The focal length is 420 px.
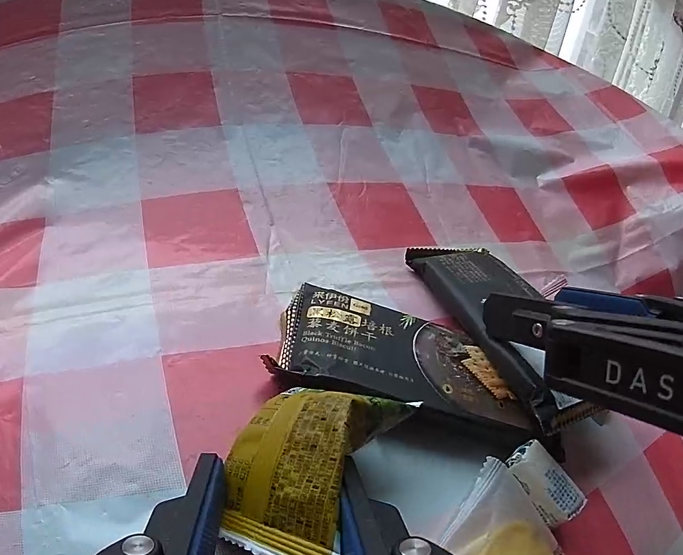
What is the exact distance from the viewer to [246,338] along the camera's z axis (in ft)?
0.556

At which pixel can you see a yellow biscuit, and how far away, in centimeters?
(509, 529), 11.0 centimeters

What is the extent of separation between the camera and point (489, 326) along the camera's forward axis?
16.9 cm

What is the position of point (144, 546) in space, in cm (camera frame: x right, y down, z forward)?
(-3.7, 5.1, 6.3)

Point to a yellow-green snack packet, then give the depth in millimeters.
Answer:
[295, 461], 97 millimeters

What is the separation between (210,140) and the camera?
253 millimetres

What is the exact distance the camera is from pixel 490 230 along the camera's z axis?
0.289 meters

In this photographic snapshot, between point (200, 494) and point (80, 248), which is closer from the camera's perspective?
point (200, 494)

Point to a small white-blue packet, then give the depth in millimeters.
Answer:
[550,488], 125 millimeters

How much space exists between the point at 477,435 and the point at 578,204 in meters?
0.273

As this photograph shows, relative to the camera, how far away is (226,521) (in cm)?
9.2

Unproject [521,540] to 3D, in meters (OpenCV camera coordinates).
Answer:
(0.062, 0.079, 0.108)

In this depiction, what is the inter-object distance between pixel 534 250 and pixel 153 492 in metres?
0.285

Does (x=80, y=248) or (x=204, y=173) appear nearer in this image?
(x=80, y=248)

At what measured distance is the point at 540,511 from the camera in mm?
125

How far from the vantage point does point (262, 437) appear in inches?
4.11

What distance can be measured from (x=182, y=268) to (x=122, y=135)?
0.115 meters

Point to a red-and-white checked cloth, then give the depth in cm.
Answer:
[75, 225], 19.5 cm

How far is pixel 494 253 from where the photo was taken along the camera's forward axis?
0.898ft

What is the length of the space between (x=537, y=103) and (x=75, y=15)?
16.78 inches

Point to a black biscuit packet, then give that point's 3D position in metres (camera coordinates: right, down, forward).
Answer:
(364, 342), at (0.009, 0.025, 0.163)

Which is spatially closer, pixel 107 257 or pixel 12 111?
pixel 107 257
